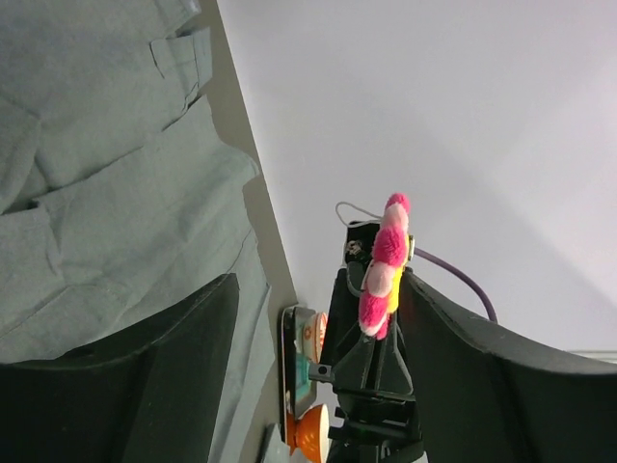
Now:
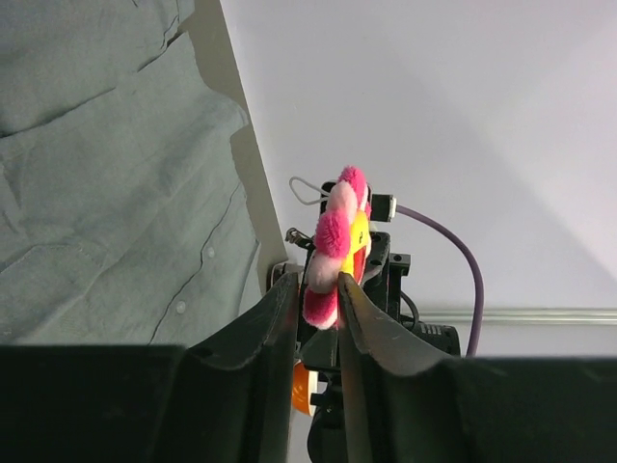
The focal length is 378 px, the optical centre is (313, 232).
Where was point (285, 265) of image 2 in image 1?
[295, 309]
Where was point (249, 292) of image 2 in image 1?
[260, 335]
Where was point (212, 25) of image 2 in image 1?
[227, 88]
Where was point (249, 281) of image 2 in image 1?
[259, 324]
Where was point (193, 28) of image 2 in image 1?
[210, 91]
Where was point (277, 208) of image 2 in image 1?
[287, 253]
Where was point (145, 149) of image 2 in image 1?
[166, 199]
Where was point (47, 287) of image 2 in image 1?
[78, 324]
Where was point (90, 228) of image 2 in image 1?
[116, 270]
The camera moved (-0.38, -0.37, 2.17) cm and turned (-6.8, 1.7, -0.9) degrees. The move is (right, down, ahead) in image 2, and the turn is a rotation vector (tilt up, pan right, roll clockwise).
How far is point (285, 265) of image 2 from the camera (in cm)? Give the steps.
Same point in image 1: (295, 309)
Lens distortion: small
With the camera's turn undone = (295, 309) rotated by (6.8, -1.7, 0.9) degrees = (283, 263)
Disparity in x = 283 - 285 = -2 px, too small to triangulate
Estimated depth: about 73.5 cm
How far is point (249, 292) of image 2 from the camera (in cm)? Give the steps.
Same point in image 1: (260, 335)
Lens distortion: small
With the camera's turn undone = (260, 335) rotated by (6.8, -1.7, 0.9) degrees = (249, 288)
Disparity in y = 288 - 292 = -4 px, too small to triangulate
Estimated depth: about 56.1 cm
